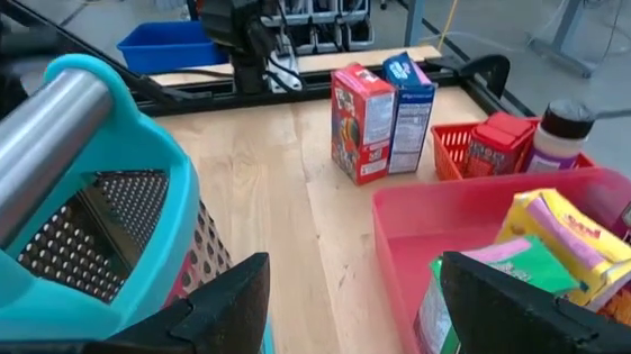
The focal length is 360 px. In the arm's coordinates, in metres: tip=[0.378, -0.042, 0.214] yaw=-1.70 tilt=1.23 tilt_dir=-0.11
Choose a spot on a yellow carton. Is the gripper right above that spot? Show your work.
Yellow carton: at (565, 243)
Where the gripper would land: below the image
Gap right in the image ≈ 0.137 m
Gap up in the image ≈ 0.083 m
Image right, in the arm's axes = (cos(yaw), sin(yaw)) = (cos(-1.70), sin(-1.70)) = (-0.129, -0.992)
Image up, in the arm's axes = (-sin(yaw), cos(yaw)) = (0.992, -0.129)
Move = gap right * image right + gap up * image up = 0.137 * (-0.129, -0.992) + 0.083 * (0.992, -0.129) = (0.065, -0.147) m
New position = tip + move = (0.378, -0.042) + (0.065, -0.147) = (0.443, -0.189) m
Distance to move = sqrt(0.065^2 + (-0.147)^2) = 0.161 m
Lined up (within 0.02 m)? 0.161 >= 0.02, so no
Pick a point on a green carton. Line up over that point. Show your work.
Green carton: at (537, 265)
Where the gripper would land: below the image
Gap right in the image ≈ 0.115 m
Gap up in the image ≈ 0.069 m
Image right, in the arm's axes = (cos(yaw), sin(yaw)) = (cos(-1.70), sin(-1.70)) = (-0.129, -0.992)
Image up, in the arm's axes = (-sin(yaw), cos(yaw)) = (0.992, -0.129)
Move = gap right * image right + gap up * image up = 0.115 * (-0.129, -0.992) + 0.069 * (0.992, -0.129) = (0.054, -0.123) m
New position = tip + move = (0.378, -0.042) + (0.054, -0.123) = (0.432, -0.165) m
Distance to move = sqrt(0.054^2 + (-0.123)^2) = 0.134 m
Lined up before the move (within 0.02 m)? 0.134 >= 0.02, so no
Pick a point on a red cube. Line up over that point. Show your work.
Red cube: at (505, 142)
Where the gripper would land: below the image
Gap right in the image ≈ 0.175 m
Gap up in the image ≈ 0.255 m
Image right, in the arm's axes = (cos(yaw), sin(yaw)) = (cos(-1.70), sin(-1.70)) = (-0.129, -0.992)
Image up, in the arm's axes = (-sin(yaw), cos(yaw)) = (0.992, -0.129)
Move = gap right * image right + gap up * image up = 0.175 * (-0.129, -0.992) + 0.255 * (0.992, -0.129) = (0.230, -0.206) m
New position = tip + move = (0.378, -0.042) + (0.230, -0.206) = (0.608, -0.248) m
Distance to move = sqrt(0.230^2 + (-0.206)^2) = 0.309 m
Lined up before the move (within 0.02 m)? 0.309 >= 0.02, so no
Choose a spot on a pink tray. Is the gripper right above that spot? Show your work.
Pink tray: at (430, 219)
Where the gripper would land: below the image
Gap right in the image ≈ 0.095 m
Gap up in the image ≈ 0.207 m
Image right, in the arm's axes = (cos(yaw), sin(yaw)) = (cos(-1.70), sin(-1.70)) = (-0.129, -0.992)
Image up, in the arm's axes = (-sin(yaw), cos(yaw)) = (0.992, -0.129)
Move = gap right * image right + gap up * image up = 0.095 * (-0.129, -0.992) + 0.207 * (0.992, -0.129) = (0.193, -0.121) m
New position = tip + move = (0.378, -0.042) + (0.193, -0.121) = (0.571, -0.163) m
Distance to move = sqrt(0.193^2 + (-0.121)^2) = 0.228 m
Lined up (within 0.02 m)? 0.228 >= 0.02, so no
